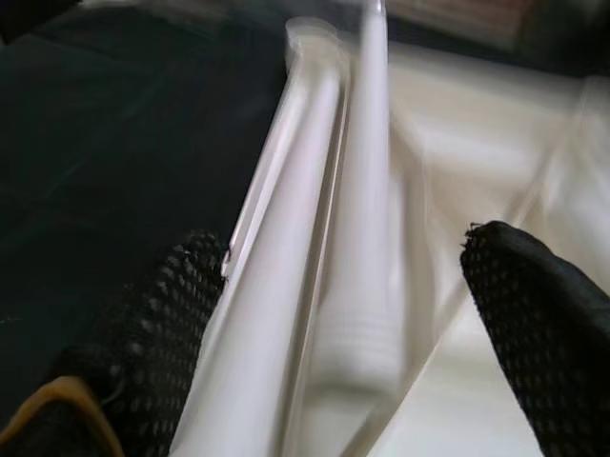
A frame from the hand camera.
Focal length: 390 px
**If you stretched a string from point (204, 102) straight to point (485, 260), how long would it be?
(1) 375 mm
(2) 65 mm
(3) 117 mm
(4) 209 mm**
(1)

**Is point (204, 102) farther from the camera than point (485, 260), or is it the other way around?
(1) point (485, 260)
(2) point (204, 102)**
(2)

**In terms of distance to the camera, which is greater: point (172, 21) or point (179, 127)?
(1) point (179, 127)
(2) point (172, 21)**
(2)

**What's the depth of point (231, 163) in this frame?
(1) 238 mm
(2) 160 mm
(3) 524 mm
(4) 353 mm**
(4)

**depth from camera for point (78, 114)
(1) 678 mm
(2) 178 mm
(3) 91 mm
(4) 347 mm**
(4)

**How far is point (510, 320) from where the picture was taken?
(1) 50 mm
(2) 79 mm**
(2)

